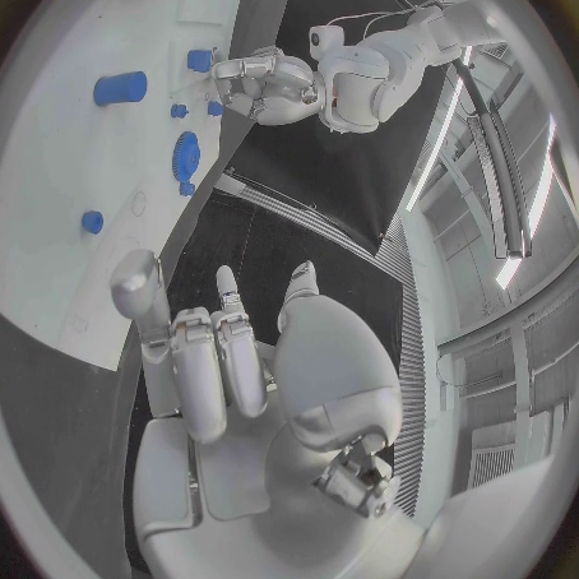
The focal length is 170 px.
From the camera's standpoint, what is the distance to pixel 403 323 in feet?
3.561

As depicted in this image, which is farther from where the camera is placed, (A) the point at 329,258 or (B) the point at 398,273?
(B) the point at 398,273

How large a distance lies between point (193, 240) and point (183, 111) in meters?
0.683

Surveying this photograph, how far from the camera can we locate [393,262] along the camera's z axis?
4.202ft

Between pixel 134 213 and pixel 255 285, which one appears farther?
pixel 255 285

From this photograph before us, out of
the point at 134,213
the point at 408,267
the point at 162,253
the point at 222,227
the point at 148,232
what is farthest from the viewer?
the point at 408,267

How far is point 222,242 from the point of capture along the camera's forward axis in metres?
0.794

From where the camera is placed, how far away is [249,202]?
89.0 centimetres

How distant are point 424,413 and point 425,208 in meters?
2.538

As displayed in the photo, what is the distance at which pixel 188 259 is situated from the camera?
0.713 metres

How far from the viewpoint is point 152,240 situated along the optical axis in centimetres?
18.9

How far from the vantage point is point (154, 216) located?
0.180m

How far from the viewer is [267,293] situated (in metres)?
0.817

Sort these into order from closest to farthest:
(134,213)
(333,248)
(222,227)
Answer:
(134,213) → (222,227) → (333,248)

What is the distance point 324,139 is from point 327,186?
23.8cm

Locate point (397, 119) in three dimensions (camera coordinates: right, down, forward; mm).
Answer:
(658, -816, 724)

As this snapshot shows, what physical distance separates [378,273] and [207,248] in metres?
1.083

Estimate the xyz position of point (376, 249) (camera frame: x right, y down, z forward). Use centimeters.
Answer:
(67.6, -24.7, 122.3)

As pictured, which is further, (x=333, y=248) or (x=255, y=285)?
(x=333, y=248)

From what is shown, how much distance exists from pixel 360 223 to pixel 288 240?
55.8 centimetres

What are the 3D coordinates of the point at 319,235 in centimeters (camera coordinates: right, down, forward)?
(18.3, -26.3, 101.7)

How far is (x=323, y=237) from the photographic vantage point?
1.025 metres

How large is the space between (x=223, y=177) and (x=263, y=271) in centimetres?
56.3
